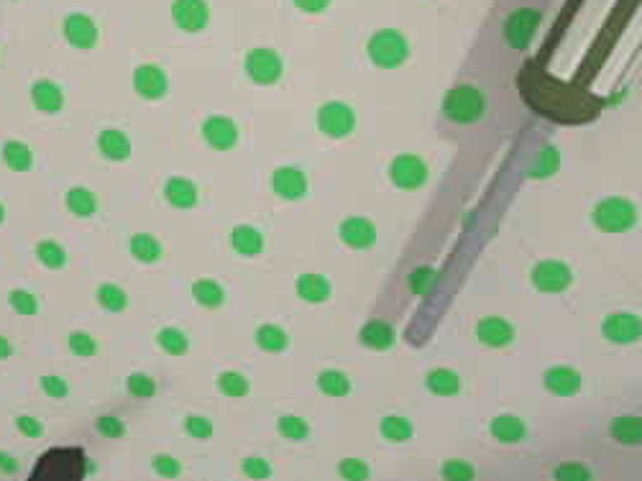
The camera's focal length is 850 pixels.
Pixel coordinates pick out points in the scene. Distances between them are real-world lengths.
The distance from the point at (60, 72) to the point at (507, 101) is 119 mm.
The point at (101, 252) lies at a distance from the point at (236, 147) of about 58 mm.
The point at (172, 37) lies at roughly 215 mm from the camera.
